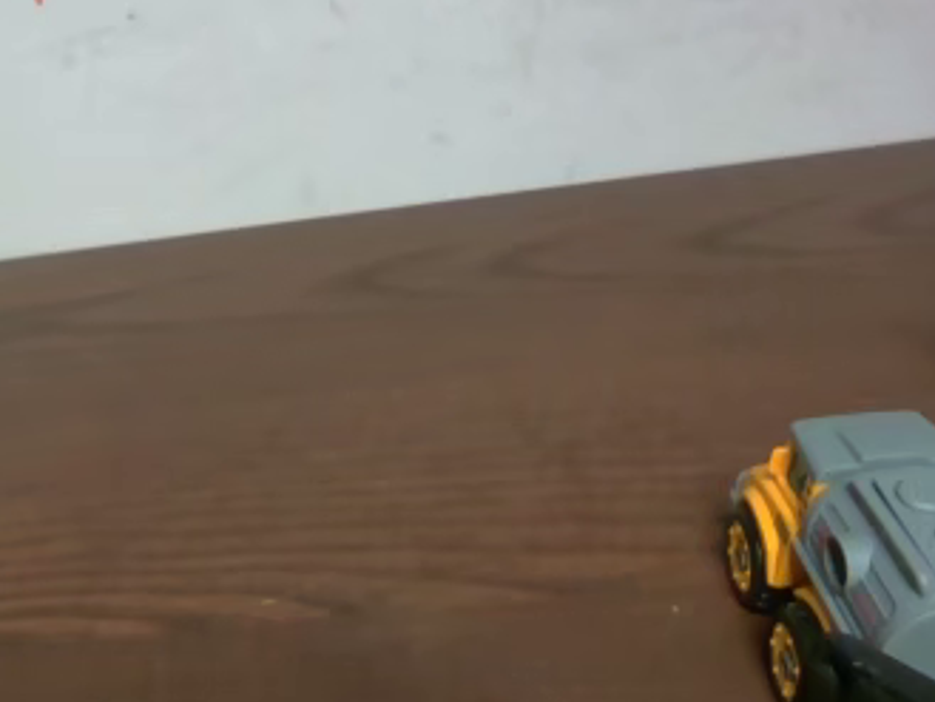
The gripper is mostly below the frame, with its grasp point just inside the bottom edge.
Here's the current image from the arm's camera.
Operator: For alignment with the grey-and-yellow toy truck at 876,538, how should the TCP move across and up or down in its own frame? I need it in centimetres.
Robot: right by 13.6 centimetres, down by 7.0 centimetres
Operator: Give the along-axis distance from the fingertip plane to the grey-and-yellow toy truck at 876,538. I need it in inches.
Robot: around 4.6 inches
